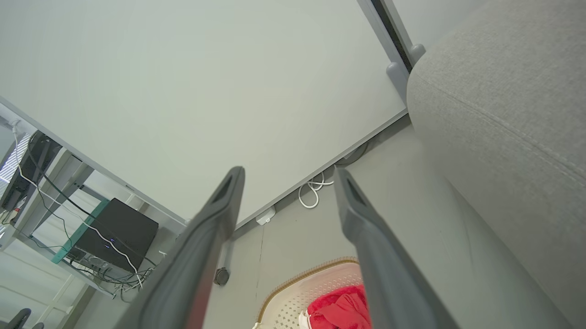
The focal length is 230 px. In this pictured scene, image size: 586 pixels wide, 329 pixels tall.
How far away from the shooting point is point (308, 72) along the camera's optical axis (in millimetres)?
657

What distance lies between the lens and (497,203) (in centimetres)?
25.2

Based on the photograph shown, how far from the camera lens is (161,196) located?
2.855 ft

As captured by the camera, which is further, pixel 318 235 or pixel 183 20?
pixel 318 235

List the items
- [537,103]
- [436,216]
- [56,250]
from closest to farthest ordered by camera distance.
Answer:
1. [537,103]
2. [436,216]
3. [56,250]

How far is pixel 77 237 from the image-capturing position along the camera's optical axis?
147.3 cm

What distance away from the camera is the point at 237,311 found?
2.489 ft

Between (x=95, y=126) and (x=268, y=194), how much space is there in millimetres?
627

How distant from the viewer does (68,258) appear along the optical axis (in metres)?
1.517

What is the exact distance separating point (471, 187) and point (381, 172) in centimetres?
43.1

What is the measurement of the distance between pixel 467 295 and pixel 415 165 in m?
0.363

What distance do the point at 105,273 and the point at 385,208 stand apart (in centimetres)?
205.8

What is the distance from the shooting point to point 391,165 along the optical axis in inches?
28.86

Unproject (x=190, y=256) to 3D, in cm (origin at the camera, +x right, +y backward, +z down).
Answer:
(-2.9, -6.3, 2.7)

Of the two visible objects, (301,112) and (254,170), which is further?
(254,170)

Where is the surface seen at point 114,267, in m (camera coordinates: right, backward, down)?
(-1.290, -1.584, 0.765)

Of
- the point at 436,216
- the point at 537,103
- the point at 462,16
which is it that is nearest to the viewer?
the point at 537,103

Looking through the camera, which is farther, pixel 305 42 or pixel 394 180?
pixel 394 180

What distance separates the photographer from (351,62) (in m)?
0.650

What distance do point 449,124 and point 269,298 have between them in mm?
491

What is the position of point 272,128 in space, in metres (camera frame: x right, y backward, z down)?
(-0.063, -0.745, -0.115)

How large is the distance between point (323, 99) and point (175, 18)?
1.500ft

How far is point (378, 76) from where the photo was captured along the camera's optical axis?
0.676 metres
